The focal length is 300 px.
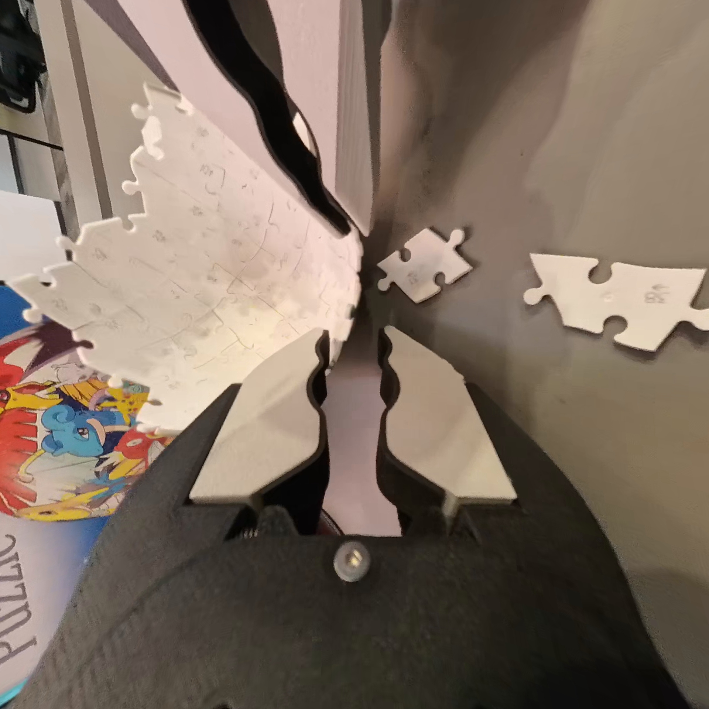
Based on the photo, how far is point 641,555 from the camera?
0.095 metres

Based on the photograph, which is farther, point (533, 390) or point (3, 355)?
point (3, 355)

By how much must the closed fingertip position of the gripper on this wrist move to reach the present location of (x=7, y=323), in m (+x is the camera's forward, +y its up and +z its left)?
(0.018, 0.006, 0.187)

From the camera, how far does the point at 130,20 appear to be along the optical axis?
3.06 inches

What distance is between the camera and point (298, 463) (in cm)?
6.8

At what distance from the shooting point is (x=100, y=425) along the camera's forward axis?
0.580ft

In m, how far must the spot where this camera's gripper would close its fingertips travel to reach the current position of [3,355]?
0.185

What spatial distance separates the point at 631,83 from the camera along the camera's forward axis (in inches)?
3.27

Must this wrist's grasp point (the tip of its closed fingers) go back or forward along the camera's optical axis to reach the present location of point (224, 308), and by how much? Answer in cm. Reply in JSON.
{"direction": "forward", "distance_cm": 2.1}

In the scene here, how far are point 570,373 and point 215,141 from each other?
170 mm

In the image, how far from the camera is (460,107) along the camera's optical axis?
0.111m

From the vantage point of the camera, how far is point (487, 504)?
2.41 inches

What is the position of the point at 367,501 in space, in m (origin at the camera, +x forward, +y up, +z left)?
(0.168, -0.083, -0.008)

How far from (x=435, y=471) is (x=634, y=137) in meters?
0.108

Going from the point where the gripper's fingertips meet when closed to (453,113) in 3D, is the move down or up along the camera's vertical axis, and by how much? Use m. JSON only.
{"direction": "up", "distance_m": 0.081}

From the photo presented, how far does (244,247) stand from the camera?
0.520ft

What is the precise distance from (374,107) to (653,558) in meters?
0.158

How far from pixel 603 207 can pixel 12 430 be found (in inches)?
10.62

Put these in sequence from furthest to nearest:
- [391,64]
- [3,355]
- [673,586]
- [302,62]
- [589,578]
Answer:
[3,355], [391,64], [673,586], [302,62], [589,578]

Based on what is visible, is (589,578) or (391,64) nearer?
(589,578)

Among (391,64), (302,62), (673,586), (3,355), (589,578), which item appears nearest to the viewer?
(589,578)

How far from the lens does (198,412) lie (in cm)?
13.2

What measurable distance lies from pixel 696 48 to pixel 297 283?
150 mm

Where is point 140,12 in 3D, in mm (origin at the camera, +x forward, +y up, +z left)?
(75, 87, 54)

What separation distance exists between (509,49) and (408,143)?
4.1cm

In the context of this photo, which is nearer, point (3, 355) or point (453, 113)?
point (453, 113)

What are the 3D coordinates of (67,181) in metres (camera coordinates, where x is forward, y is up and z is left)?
(3.131, 1.821, 3.026)
